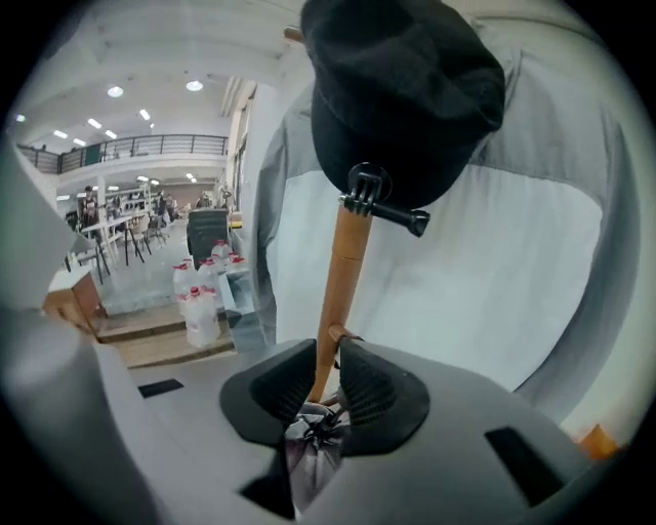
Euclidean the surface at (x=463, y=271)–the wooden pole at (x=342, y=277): 11.1 centimetres
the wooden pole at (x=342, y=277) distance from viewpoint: 14.1 centimetres
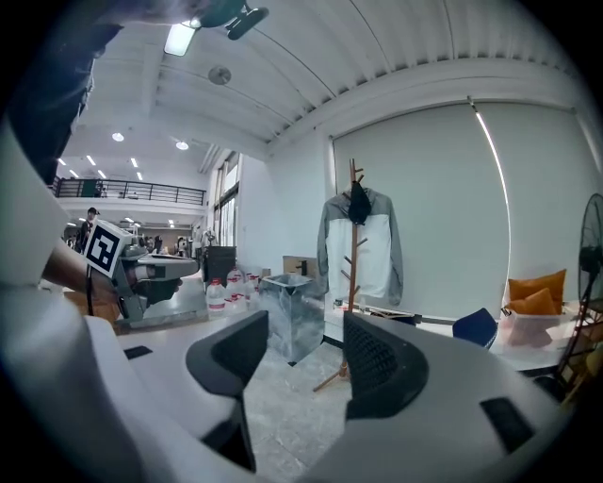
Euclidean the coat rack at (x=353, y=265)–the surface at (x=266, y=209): 184.4 centimetres
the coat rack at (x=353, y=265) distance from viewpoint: 84.5 centimetres
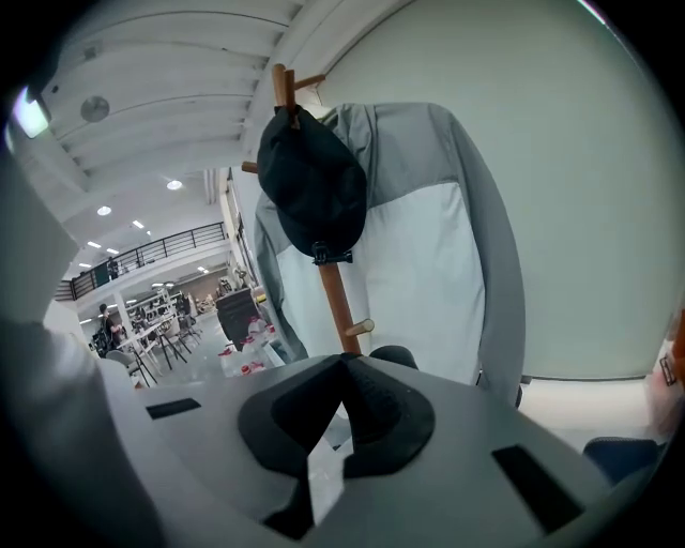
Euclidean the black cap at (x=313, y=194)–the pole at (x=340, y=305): 17.3 centimetres
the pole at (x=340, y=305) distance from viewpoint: 26.4 centimetres
